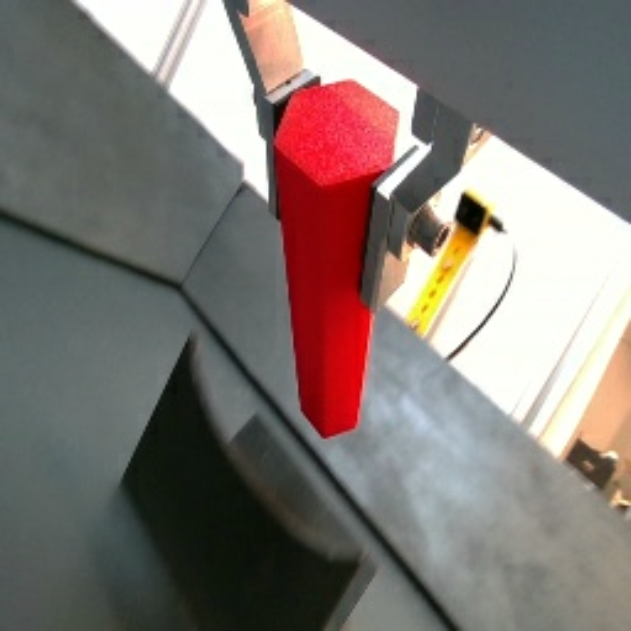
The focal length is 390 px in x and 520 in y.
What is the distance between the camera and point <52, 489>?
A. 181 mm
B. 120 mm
A
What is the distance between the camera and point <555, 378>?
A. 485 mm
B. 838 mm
A
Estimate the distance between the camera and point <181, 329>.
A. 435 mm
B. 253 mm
A
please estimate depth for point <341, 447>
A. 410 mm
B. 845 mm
A
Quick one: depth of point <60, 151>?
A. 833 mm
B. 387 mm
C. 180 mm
B
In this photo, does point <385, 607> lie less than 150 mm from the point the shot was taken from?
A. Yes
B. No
B
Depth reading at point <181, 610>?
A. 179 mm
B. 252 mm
A
